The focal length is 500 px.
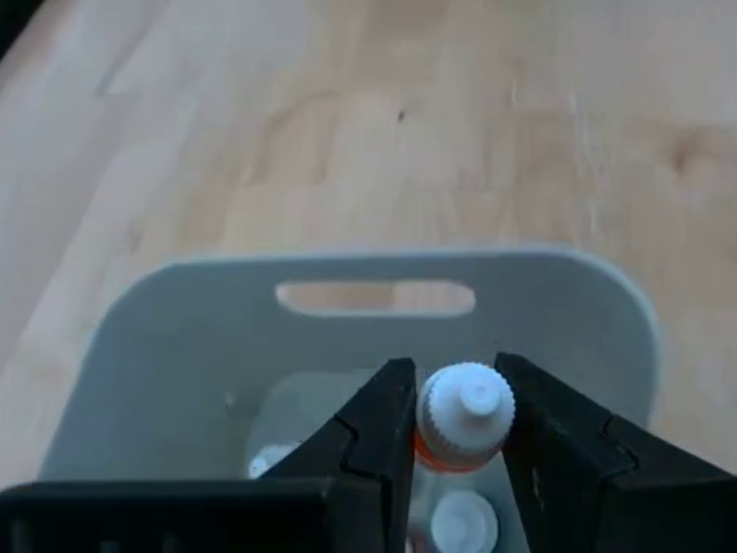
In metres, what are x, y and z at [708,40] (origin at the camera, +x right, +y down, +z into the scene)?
(0.158, -0.110, 0.219)

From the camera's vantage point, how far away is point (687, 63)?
0.712 feet

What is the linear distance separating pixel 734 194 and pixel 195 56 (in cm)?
31.5

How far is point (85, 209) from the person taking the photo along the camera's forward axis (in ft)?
0.95

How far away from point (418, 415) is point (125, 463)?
0.10 meters

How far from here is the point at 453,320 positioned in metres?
0.14

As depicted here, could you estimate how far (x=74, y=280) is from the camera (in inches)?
10.46

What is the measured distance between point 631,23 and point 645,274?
0.14 m

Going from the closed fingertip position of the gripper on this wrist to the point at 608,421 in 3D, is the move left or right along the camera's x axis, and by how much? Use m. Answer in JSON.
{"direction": "right", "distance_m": 0.017}

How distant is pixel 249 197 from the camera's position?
25.8 centimetres

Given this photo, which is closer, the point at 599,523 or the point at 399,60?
the point at 599,523

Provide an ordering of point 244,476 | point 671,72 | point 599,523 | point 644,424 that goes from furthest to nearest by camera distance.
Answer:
point 671,72
point 244,476
point 644,424
point 599,523

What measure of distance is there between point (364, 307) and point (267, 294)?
0.07 meters

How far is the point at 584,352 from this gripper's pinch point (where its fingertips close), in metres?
0.04

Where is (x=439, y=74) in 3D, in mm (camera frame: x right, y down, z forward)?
(38, -106, 259)

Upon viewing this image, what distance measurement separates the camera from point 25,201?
310mm

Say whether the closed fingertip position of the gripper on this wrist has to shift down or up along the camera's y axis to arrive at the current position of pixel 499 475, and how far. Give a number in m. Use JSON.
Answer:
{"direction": "down", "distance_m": 0.045}

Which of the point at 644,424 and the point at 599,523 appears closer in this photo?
the point at 599,523

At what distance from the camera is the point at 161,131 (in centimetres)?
30.4

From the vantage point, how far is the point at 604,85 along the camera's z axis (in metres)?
0.23

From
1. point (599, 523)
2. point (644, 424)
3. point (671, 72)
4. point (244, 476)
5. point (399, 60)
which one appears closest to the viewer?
point (599, 523)

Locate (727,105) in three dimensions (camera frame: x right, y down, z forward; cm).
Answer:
(15.3, -7.3, 20.1)

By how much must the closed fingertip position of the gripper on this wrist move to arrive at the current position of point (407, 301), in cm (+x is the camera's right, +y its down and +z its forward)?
(-0.2, -1.0, 9.5)

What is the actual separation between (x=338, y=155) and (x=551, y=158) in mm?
104

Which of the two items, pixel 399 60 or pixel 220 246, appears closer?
pixel 220 246

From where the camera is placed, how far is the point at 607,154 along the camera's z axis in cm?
20.7

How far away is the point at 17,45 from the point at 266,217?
1.032ft
